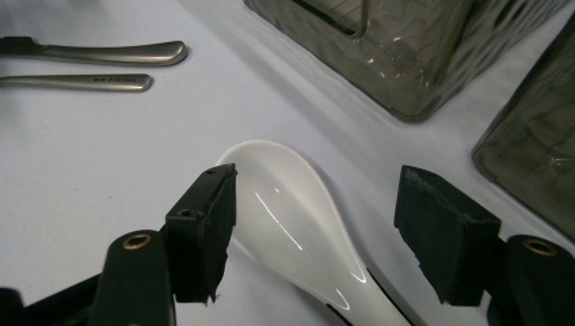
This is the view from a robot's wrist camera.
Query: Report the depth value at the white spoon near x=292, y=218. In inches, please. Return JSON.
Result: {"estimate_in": 4.2}
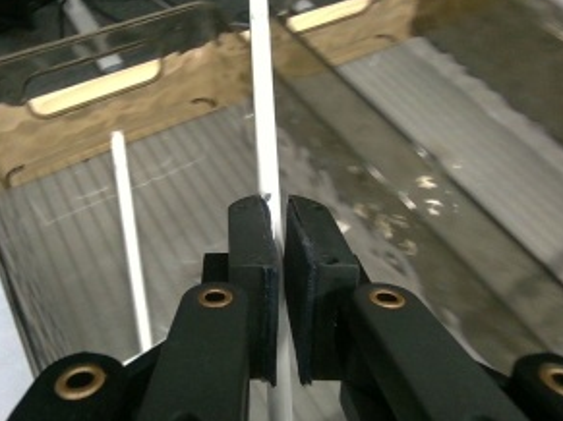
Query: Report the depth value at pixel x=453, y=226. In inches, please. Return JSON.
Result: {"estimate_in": 8.0}
